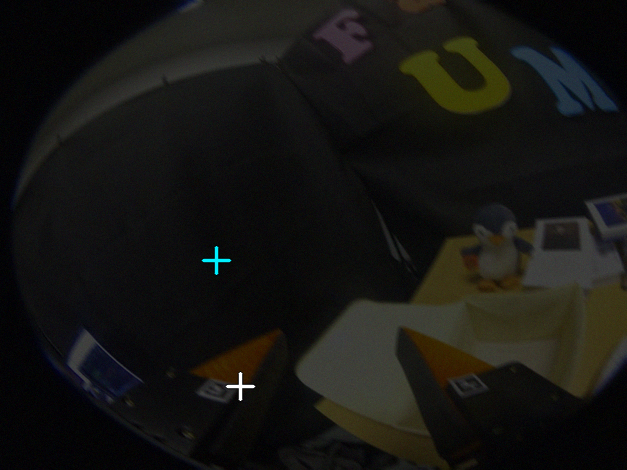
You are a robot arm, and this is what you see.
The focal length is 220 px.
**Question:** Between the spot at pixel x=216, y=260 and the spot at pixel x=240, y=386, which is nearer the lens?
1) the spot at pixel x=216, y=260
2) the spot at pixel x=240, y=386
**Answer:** 2) the spot at pixel x=240, y=386

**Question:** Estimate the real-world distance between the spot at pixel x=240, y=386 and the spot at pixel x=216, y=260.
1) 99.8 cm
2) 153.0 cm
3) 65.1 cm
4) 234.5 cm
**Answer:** 3) 65.1 cm

